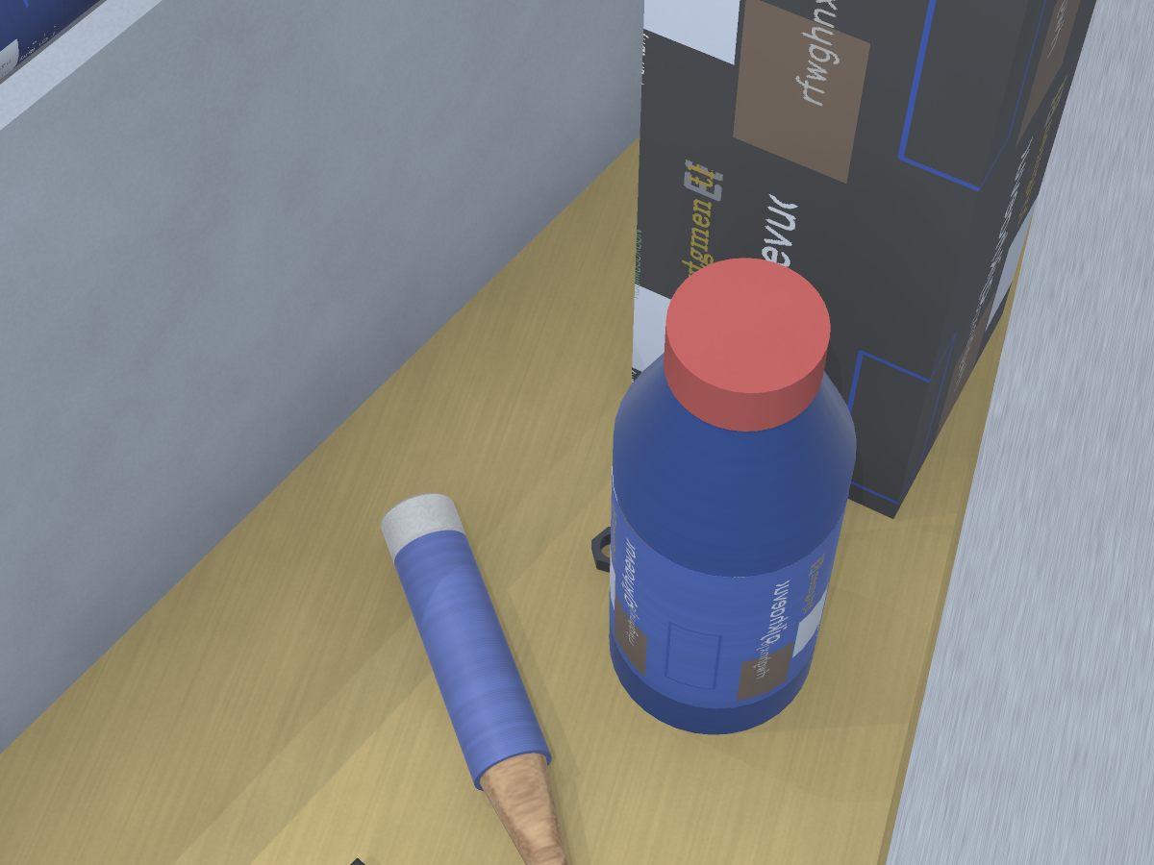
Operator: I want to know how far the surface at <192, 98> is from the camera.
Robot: It's roughly 0.390 meters from the lens.
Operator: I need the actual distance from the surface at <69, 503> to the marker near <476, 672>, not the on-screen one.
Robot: Close to 0.097 meters.
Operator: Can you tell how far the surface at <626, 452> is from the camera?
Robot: Approximately 0.403 meters.
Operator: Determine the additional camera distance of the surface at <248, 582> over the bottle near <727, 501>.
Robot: Looks like 0.105 meters.
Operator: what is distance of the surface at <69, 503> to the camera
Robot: It's about 0.436 meters away.
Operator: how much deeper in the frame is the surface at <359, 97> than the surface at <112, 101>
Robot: About 0.067 meters.
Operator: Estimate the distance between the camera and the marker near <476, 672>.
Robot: The marker near <476, 672> sits about 0.463 meters away.
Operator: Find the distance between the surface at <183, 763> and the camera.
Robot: I'd say 0.472 meters.
